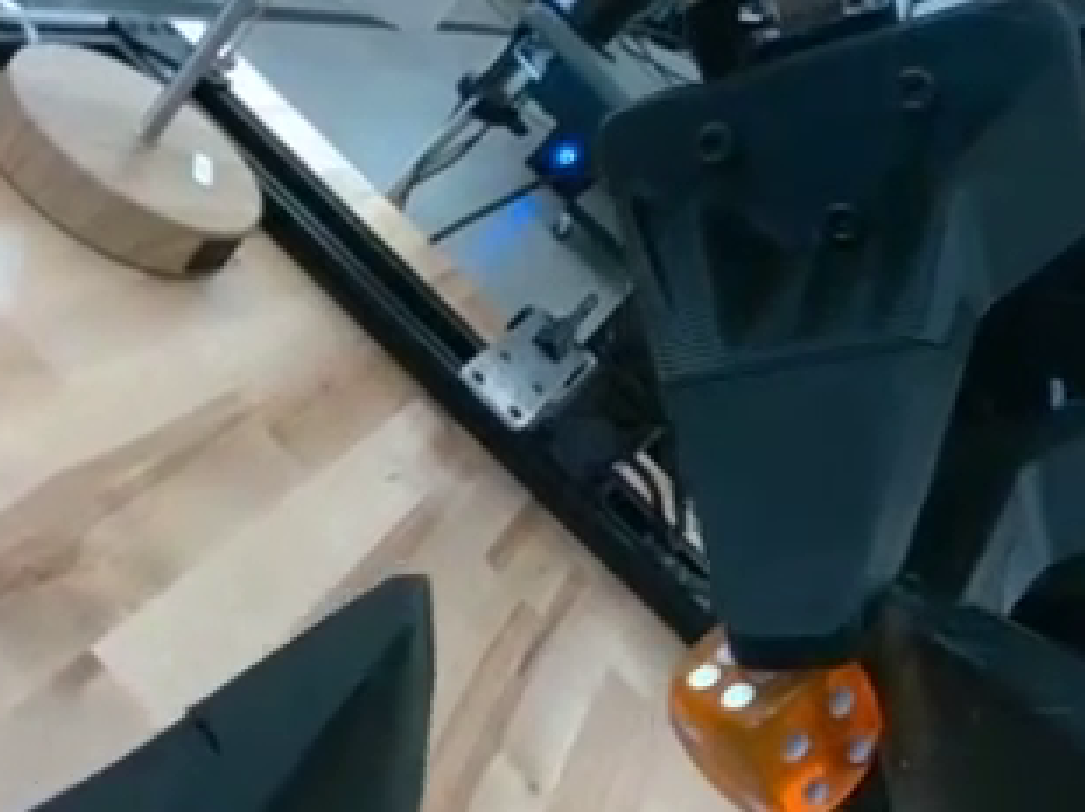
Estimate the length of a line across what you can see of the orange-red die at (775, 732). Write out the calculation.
Real span: about 1.9 cm
Edge pixels: (671, 704), (873, 760)
Span in the image = sqrt((873 - 671)^2 + (760 - 704)^2) = 210 px
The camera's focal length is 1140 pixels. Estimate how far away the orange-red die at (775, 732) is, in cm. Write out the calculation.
Distance = focal length * real span / span in the image = 1140 * 1.9 / 210 = 10.3 cm
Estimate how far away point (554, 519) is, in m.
0.667
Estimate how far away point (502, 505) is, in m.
0.638
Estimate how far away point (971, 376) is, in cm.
17.1
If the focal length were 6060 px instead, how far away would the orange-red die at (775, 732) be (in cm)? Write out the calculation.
Distance = focal length * real span / span in the image = 6060 * 1.9 / 210 = 54.8 cm
